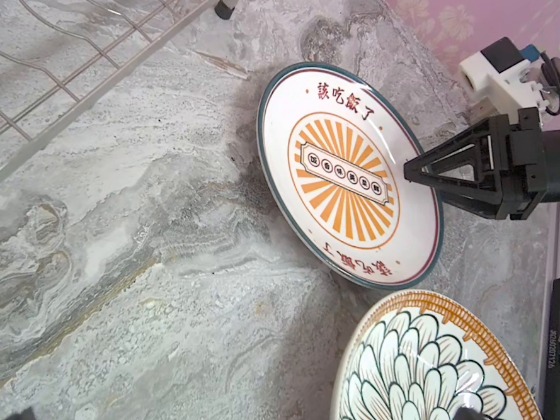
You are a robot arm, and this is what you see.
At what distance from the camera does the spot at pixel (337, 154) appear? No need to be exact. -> 15 in
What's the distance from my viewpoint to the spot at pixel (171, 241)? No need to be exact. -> 11 in
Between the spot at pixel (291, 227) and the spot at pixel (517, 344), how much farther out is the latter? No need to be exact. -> 4 in
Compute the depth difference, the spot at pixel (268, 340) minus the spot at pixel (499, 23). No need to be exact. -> -12 in
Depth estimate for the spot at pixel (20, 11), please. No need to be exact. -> 10 in
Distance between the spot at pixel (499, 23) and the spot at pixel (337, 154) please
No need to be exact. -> 15 in
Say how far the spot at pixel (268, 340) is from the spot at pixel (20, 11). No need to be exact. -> 10 in
